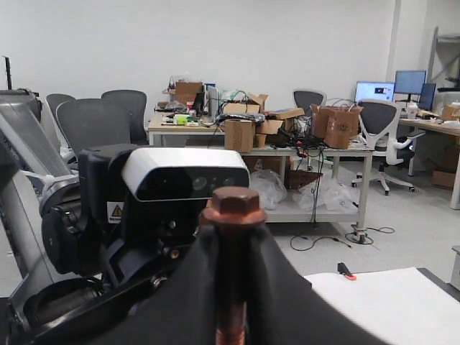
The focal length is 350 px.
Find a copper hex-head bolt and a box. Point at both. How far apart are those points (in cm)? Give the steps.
Copper hex-head bolt: pixel (235, 212), depth ≈ 10.0 cm
Box: pixel (240, 131), depth ≈ 210.0 cm
Gap in the image plane ≈ 17.1 cm
Depth gap = 210.0 − 10.0 = 200.0 cm
Straight-line distance = √(gap in the image plane² + depth gap²) = √(17.1² + 200.0²) = 200.7 cm
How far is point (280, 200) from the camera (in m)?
2.467
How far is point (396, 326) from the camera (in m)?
0.600
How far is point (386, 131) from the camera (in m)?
3.072
